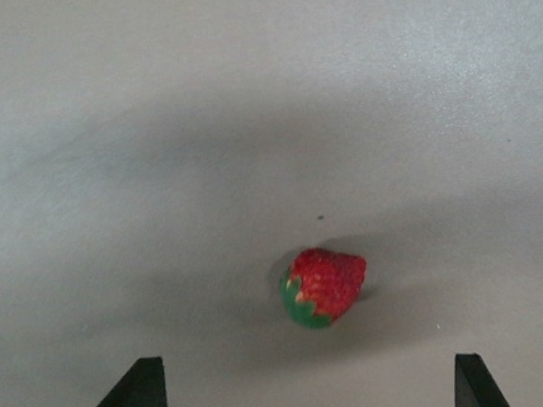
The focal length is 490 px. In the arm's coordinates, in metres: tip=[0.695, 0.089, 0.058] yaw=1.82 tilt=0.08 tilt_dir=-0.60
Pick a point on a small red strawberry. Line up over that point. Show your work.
Small red strawberry: at (321, 283)
Spot straight below the gripper: (321, 314)
Gap right in the image: about 0.000 m
Gap up in the image: about 0.011 m
Image right, in the arm's axes = (cos(yaw), sin(yaw)) = (cos(1.82), sin(1.82)) = (-0.247, 0.969)
Image up, in the arm's axes = (-sin(yaw), cos(yaw)) = (-0.969, -0.247)
Move = gap right * image right + gap up * image up = 0.000 * (-0.247, 0.969) + 0.011 * (-0.969, -0.247) = (-0.011, -0.003) m
New position = tip + move = (0.695, 0.089) + (-0.011, -0.003) = (0.684, 0.086) m
Length of the move = sqrt((-0.011)^2 + (-0.003)^2) = 0.011 m
Already lined up (within 0.02 m)? 0.011 < 0.02, so yes
